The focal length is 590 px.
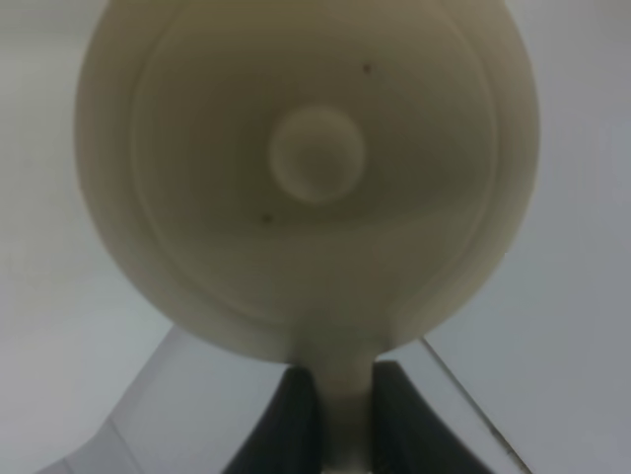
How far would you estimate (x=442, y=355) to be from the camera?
1.102 ft

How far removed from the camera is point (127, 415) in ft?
1.78

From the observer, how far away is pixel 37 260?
273 millimetres

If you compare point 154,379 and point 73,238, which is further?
point 154,379

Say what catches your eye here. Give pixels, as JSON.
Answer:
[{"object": "little round knob", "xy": [317, 152]}]

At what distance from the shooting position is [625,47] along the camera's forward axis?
0.842 feet

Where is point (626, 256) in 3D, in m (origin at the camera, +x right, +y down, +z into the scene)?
(0.143, 0.007, 0.273)

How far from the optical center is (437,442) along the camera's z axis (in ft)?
0.28

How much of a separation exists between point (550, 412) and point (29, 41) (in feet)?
0.93

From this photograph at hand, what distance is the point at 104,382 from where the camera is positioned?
473 mm

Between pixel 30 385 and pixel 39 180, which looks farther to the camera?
pixel 30 385

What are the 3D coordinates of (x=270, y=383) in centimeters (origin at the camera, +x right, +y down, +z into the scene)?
(-3.1, 10.2, 42.6)

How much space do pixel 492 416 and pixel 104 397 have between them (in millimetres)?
331

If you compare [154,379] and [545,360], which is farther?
[154,379]

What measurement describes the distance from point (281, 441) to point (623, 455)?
0.880ft

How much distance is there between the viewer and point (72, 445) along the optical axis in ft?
1.85

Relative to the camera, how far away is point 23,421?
16.54 inches

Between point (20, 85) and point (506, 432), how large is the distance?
281mm
